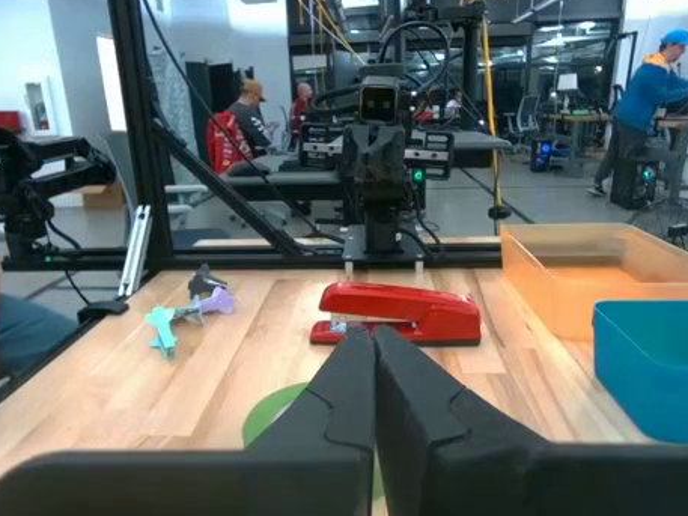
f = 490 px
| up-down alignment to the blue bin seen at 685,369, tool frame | Down by 13.1 cm |
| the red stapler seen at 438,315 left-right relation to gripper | Right |
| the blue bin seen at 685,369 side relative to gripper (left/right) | Right |
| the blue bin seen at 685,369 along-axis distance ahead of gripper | 19.5 cm |
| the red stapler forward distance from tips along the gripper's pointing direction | 36.7 cm |
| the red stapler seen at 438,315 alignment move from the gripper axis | Right by 10.8 cm, then down by 17.4 cm |
